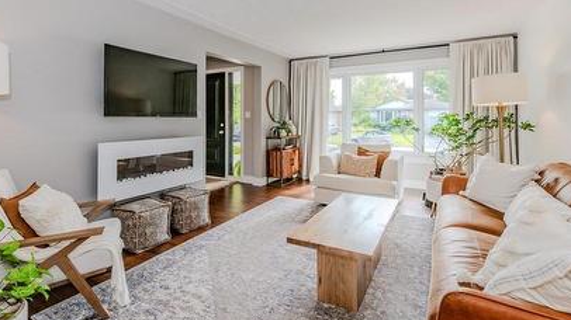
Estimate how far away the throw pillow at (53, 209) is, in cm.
176.1
